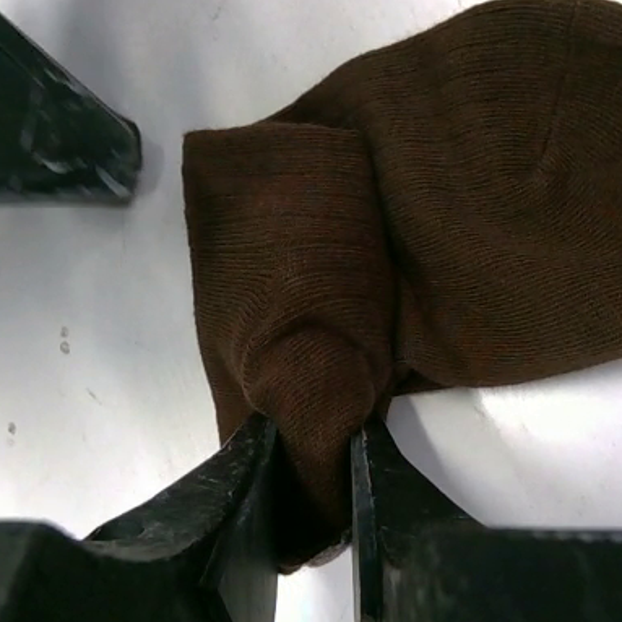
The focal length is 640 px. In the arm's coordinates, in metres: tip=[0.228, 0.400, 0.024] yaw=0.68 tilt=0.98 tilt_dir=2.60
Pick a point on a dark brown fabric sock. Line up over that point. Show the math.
Dark brown fabric sock: pixel (501, 200)
Going straight down, the gripper lands at: (348, 408)
Error right in the image ≈ 0.043 m
Error up in the image ≈ 0.045 m
Image right, in the arm's axes = (cos(yaw), sin(yaw)) = (cos(0.68), sin(0.68)) = (0.778, 0.629)
Image up, in the arm's axes = (-sin(yaw), cos(yaw)) = (-0.629, 0.778)
Move = error right * image right + error up * image up = 0.043 * (0.778, 0.629) + 0.045 * (-0.629, 0.778) = (0.005, 0.062) m
Target = tip + move = (0.228, 0.400) + (0.005, 0.062) = (0.233, 0.462) m
Length of the move = sqrt(0.005^2 + 0.062^2) = 0.062 m
Lined up before the move (within 0.02 m)? 0.062 >= 0.02, so no
